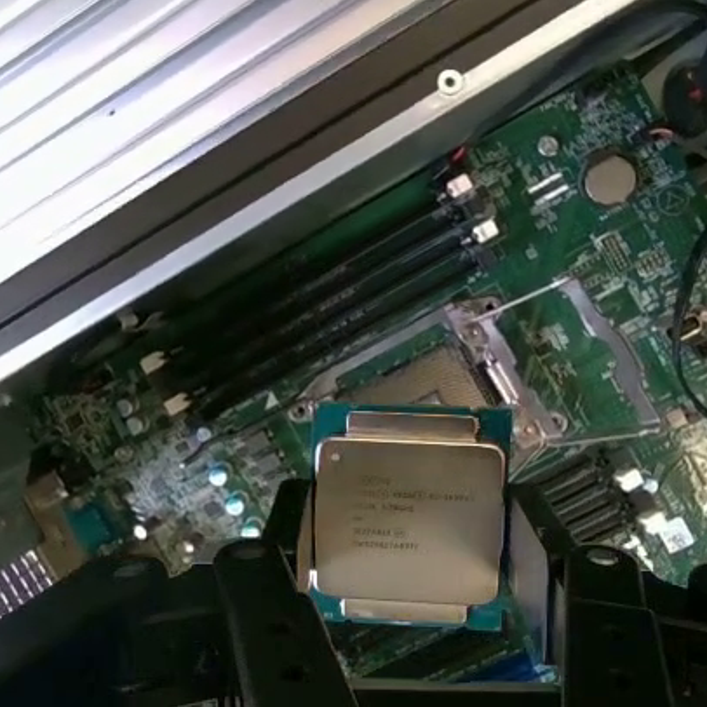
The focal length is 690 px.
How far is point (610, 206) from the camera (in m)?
0.279
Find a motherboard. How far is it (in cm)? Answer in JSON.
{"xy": [507, 276], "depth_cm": 28.6}
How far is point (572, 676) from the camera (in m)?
0.073
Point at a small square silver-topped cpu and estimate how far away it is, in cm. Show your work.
Pixel: (411, 511)
Endpoints: (404, 602), (413, 431)
Size in the image = sqrt((413 - 404)^2 + (602 - 431)^2) = 171 px
True size: about 3.4 cm
Depth = focal length * true size / size in the image = 690 * 3.4 / 171 = 13.7 cm
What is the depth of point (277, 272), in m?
0.297
